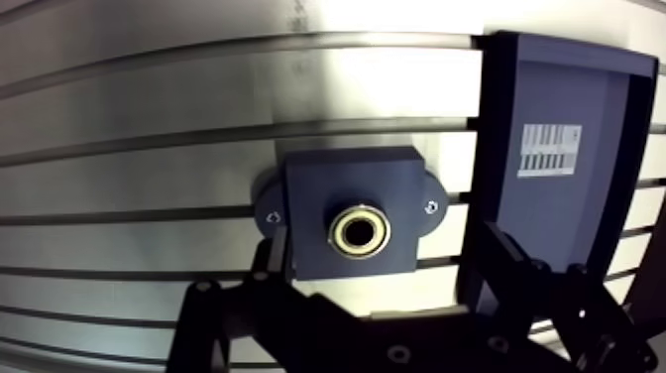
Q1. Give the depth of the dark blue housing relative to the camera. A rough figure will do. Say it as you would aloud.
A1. Twenty-one centimetres.

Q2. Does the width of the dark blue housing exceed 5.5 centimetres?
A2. Yes.

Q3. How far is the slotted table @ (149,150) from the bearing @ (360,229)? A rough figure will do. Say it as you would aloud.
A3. Thirteen centimetres.

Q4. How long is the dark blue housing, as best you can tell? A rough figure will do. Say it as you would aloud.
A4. Twelve centimetres.

